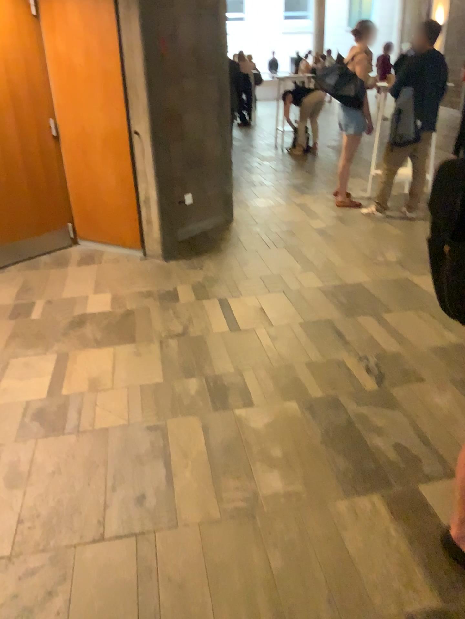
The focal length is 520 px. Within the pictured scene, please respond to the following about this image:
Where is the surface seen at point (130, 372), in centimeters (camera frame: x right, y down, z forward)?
(-53, 37, 274)

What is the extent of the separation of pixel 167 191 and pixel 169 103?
705 millimetres

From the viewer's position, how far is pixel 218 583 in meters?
1.61

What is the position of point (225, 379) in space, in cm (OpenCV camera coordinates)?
(-3, 40, 265)

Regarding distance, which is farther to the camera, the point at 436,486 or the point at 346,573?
the point at 436,486

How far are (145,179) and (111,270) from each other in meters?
0.78

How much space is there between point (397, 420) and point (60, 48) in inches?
141

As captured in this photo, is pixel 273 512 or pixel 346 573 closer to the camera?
pixel 346 573

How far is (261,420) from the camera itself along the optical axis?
2.34 metres

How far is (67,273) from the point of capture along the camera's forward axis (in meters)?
4.10

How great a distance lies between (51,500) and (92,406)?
590 mm

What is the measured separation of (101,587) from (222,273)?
8.91ft

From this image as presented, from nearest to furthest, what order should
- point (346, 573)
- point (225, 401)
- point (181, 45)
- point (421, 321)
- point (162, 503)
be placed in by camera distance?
point (346, 573), point (162, 503), point (225, 401), point (421, 321), point (181, 45)

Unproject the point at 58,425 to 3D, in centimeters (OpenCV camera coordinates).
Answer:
(-78, 56, 233)

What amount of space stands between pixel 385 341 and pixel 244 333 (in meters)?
0.82

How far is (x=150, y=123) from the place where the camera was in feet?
12.8

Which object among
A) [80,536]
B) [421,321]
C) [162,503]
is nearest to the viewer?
[80,536]

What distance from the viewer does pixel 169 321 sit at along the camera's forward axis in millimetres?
3293

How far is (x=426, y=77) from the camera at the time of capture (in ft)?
14.7

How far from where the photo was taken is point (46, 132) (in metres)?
4.20

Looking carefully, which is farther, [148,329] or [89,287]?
[89,287]

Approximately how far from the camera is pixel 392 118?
4.64 m

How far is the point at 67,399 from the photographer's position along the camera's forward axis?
2.53 metres
